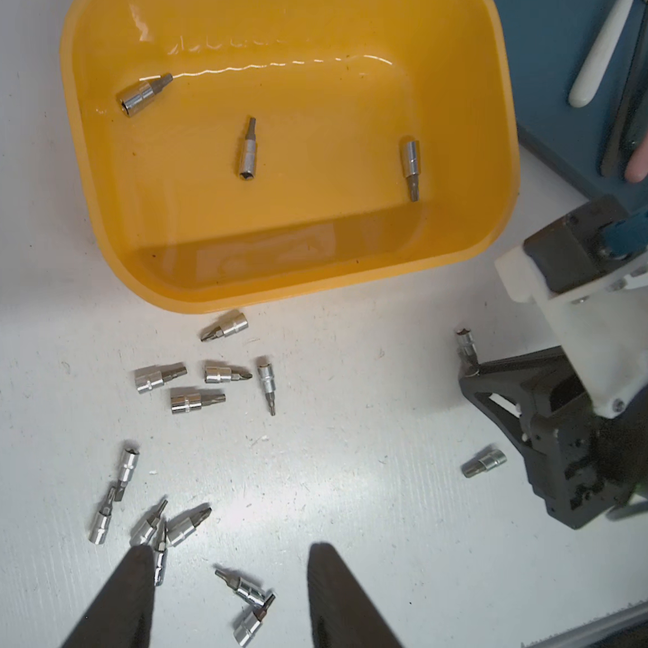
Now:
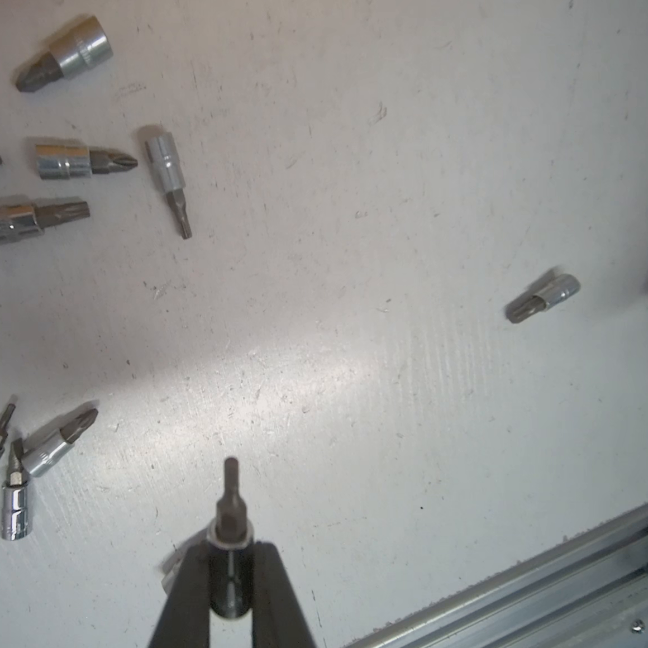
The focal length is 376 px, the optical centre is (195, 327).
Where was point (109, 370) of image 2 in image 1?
[221, 485]
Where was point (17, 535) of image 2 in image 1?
[159, 583]
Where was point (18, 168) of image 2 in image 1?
[194, 376]
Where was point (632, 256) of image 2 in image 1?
hidden
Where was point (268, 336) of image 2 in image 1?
[313, 473]
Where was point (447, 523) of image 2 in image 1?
[427, 617]
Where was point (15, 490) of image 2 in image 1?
[160, 554]
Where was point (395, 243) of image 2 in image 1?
[389, 424]
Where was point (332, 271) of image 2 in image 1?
[352, 438]
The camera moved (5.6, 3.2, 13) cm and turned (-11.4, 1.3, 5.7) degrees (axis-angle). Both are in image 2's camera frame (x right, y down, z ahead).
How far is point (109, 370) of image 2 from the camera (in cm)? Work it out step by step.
Same point in image 1: (221, 485)
Lens distortion: small, but non-square pixels can throw off triangulation
Depth by eye ≈ 15.7 cm
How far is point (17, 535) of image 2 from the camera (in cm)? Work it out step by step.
Same point in image 1: (159, 583)
Lens distortion: small, but non-square pixels can throw off triangulation
Depth by eye ≈ 15.3 cm
